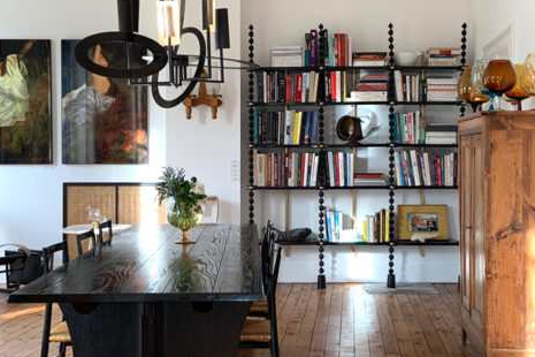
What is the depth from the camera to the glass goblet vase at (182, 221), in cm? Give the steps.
Edges: (183, 203), (183, 245)
Real size across the view ≈ 24.8 cm
Size in the image = 245 − 203 = 42 px
Focal length ≈ 750 px
Distance from the camera = focal length × real size / size in the image = 750 × 24.8 / 42 = 442.9 cm
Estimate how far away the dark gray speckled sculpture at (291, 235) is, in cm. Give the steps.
Edges: (276, 237), (312, 234)
Real size across the view ≈ 34.5 cm
Size in the image = √((312 − 276)² + (237 − 234)²) = 36 px
Distance from the camera = focal length × real size / size in the image = 750 × 34.5 / 36 = 718.8 cm
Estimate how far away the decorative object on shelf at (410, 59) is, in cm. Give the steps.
Edges: (395, 58), (421, 58)
Real size across the view ≈ 25.1 cm
Size in the image = 421 − 395 = 26 px
Distance from the camera = focal length × real size / size in the image = 750 × 25.1 / 26 = 724.0 cm
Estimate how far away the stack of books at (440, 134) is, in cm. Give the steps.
Edges: (424, 134), (456, 134)
Real size across the view ≈ 30.6 cm
Size in the image = 456 − 424 = 32 px
Distance from the camera = focal length × real size / size in the image = 750 × 30.6 / 32 = 717.2 cm
